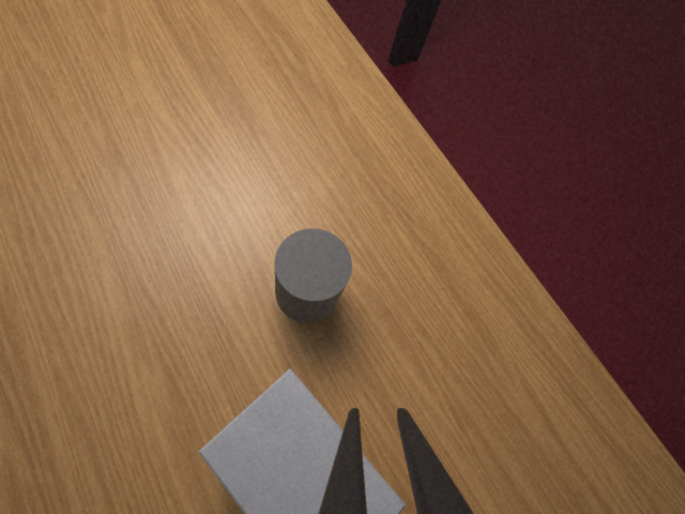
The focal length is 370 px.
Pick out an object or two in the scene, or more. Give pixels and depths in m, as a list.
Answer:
- cylinder (310, 274): 0.203 m
- block (286, 455): 0.159 m

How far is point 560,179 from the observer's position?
1.606 metres

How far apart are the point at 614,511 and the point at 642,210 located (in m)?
1.829

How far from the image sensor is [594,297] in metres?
1.402

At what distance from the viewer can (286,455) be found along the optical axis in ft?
0.521

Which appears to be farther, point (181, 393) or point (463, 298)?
point (463, 298)

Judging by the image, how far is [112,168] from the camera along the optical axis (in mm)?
266

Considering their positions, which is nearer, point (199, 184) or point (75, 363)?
point (75, 363)

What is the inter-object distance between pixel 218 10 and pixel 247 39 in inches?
1.73

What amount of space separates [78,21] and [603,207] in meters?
1.848

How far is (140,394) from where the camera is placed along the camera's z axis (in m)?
0.214

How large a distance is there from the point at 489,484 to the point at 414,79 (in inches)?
69.82

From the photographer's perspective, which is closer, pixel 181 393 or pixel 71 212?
pixel 181 393

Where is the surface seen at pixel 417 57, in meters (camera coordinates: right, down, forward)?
(0.354, -0.937, 1.732)

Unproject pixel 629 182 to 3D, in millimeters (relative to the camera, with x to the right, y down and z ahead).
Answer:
(1298, -336, 1665)

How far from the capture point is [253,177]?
0.925ft

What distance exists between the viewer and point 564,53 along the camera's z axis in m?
1.957

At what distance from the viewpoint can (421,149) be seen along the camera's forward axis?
319mm
